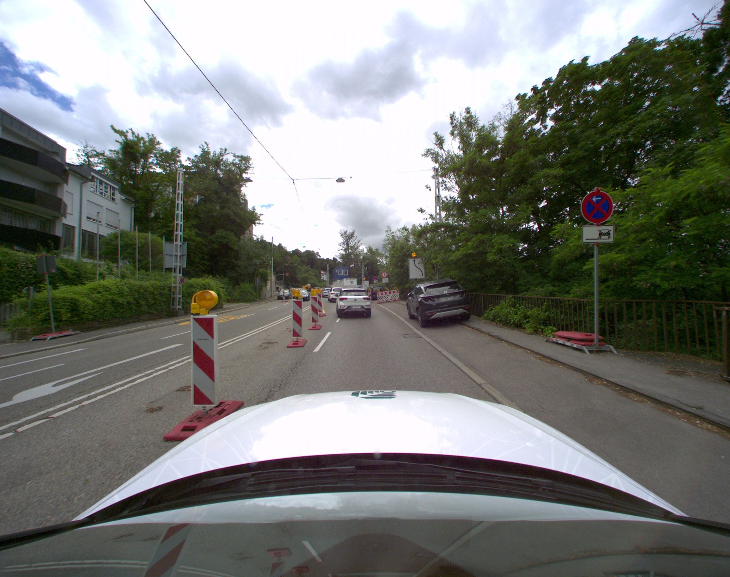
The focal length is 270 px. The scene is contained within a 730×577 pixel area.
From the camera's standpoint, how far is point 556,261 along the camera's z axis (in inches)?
382

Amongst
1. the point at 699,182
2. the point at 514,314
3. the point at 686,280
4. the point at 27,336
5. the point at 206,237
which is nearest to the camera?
the point at 699,182

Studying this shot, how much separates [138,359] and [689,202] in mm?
11424

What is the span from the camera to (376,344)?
7330mm

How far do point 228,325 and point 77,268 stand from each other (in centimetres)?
1210

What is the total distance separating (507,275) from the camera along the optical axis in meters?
12.6

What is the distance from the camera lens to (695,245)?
202 inches

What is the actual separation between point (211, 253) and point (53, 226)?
619 inches

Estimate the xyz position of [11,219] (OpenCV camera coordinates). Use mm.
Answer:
(-28242, -5237, 21498)

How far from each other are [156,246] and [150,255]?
7.06 feet

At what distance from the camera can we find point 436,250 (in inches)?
646

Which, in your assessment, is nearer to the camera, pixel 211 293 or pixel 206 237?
pixel 211 293

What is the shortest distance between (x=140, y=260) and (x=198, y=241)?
811cm

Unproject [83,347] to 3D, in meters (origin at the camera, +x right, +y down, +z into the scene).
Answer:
(-9.10, 1.89, 8.66)

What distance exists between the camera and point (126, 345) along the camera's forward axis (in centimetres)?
837

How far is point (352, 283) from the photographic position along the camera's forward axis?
5207cm

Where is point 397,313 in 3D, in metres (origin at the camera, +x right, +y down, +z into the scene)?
(1.58, 1.52, 15.57)

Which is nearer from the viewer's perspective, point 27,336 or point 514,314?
point 514,314

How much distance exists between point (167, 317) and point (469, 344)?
1728cm

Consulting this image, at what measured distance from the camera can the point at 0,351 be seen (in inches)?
312

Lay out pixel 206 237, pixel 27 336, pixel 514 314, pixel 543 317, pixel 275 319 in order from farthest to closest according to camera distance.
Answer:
pixel 206 237, pixel 275 319, pixel 27 336, pixel 514 314, pixel 543 317

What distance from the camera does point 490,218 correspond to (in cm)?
1073

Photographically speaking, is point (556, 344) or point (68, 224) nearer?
point (556, 344)
